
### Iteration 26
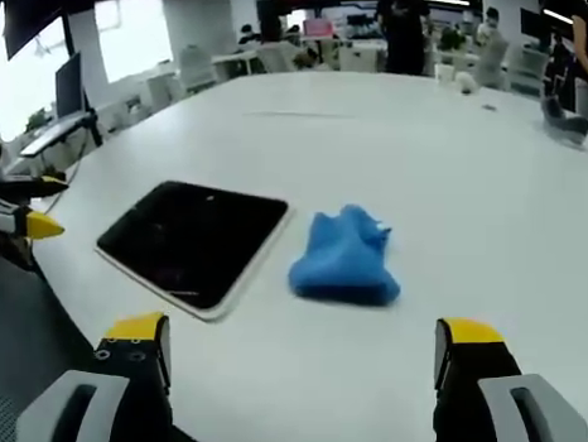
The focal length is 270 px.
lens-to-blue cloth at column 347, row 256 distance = 20.0 cm
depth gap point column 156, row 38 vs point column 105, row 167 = 352.1 cm
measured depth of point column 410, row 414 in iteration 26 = 12.8 cm

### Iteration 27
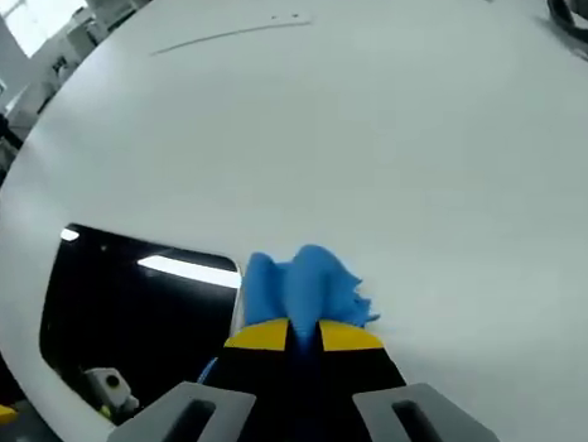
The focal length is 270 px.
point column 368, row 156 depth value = 18.9 cm
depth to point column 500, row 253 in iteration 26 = 21.3 cm

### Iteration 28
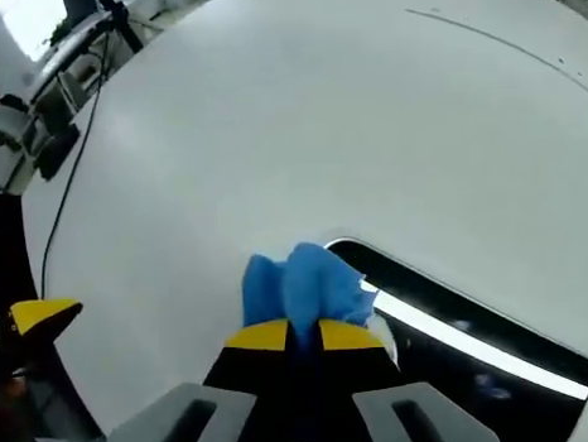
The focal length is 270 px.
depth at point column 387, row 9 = 26.7 cm
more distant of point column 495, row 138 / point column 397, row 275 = point column 495, row 138
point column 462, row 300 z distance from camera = 12.0 cm
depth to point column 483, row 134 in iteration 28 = 16.3 cm
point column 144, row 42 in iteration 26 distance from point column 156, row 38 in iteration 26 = 31.7 cm
